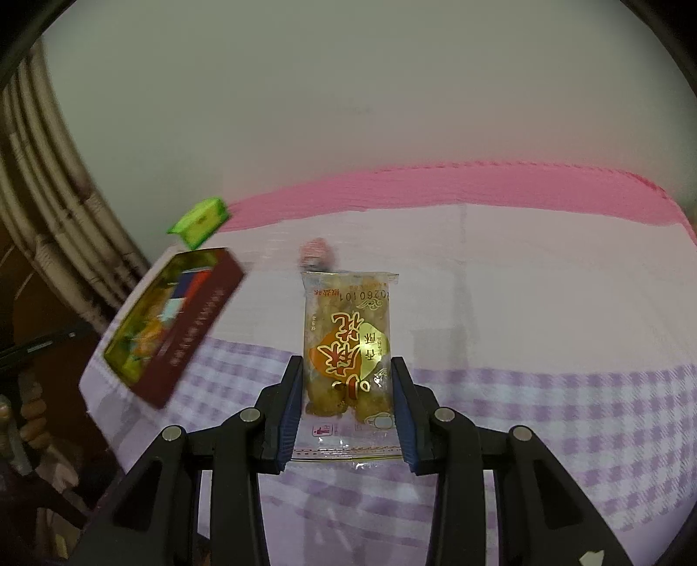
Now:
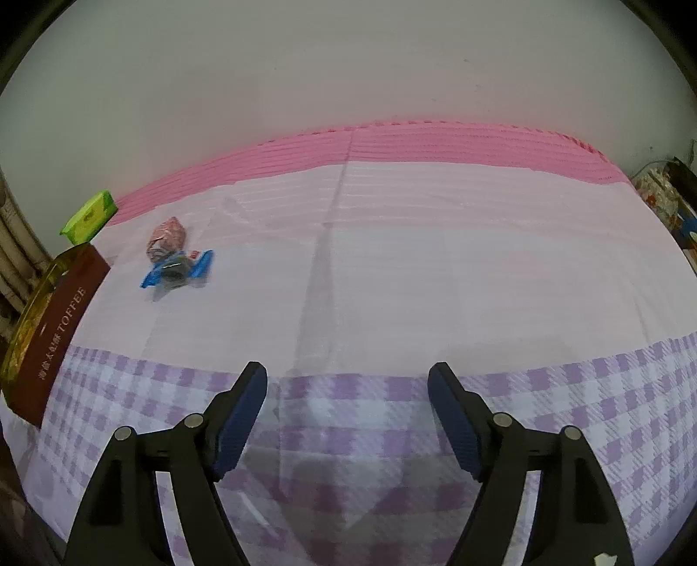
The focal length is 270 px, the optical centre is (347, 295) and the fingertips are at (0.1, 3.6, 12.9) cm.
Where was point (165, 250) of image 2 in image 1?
[319, 267]
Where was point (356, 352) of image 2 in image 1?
[488, 357]
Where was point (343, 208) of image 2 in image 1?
[467, 247]
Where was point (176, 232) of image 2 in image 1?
[325, 251]
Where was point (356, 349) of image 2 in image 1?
[490, 355]
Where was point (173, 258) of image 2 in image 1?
[329, 274]
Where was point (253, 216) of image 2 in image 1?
[392, 245]
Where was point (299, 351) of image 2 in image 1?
[452, 354]
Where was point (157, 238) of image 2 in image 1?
[310, 255]
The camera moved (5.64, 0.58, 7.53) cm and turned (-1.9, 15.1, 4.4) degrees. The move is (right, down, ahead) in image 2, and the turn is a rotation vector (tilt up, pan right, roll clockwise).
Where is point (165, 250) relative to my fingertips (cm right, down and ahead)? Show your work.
Match in image 1: (319, 267)
Lens distortion: too large to triangulate
Depth ≈ 21.0 cm
Right of the camera ≈ -17.2 cm
Down from the camera ≈ -4.3 cm
From the fingertips = (right, down, depth) − fingertips = (-17.2, -4.3, 21.0) − (0.1, 3.6, 12.9) = (-17.3, -7.9, 8.1) cm
Between the fingers? no
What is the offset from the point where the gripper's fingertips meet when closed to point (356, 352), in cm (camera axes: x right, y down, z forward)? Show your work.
Match in image 1: (488, 357)
Lens distortion: too large to triangulate
Depth ≈ 13.7 cm
Right of the camera = (x − centre x) × depth ÷ focal length = (356 − 347) × 13.7 ÷ 270 = 0.5 cm
Down from the camera = (y − centre y) × depth ÷ focal length = (352 − 295) × 13.7 ÷ 270 = 2.9 cm
From the fingertips = (right, down, depth) − fingertips = (0.5, 2.9, 13.7) − (0.1, 3.6, 12.9) = (0.4, -0.7, 0.8) cm
Between the fingers? maybe
